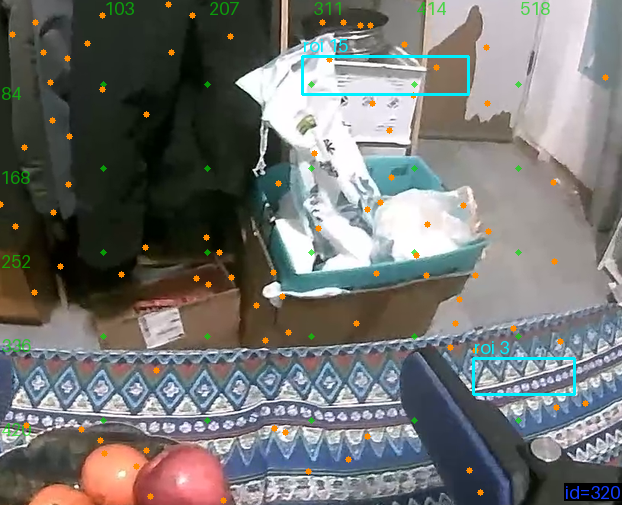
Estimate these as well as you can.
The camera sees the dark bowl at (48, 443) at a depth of 355 millimeters.
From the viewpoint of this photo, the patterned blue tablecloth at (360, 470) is 420 millimeters away.
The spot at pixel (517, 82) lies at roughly 1844 millimeters from the camera.
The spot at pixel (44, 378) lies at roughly 423 millimeters from the camera.
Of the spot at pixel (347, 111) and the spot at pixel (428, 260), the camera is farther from the spot at pixel (347, 111).
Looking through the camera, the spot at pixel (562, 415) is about 500 millimeters away.
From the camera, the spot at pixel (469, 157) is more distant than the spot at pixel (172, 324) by 1024 millimeters.
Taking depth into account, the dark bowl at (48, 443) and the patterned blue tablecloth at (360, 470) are 294 millimeters apart.
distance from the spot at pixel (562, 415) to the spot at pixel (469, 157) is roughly 1500 millimeters
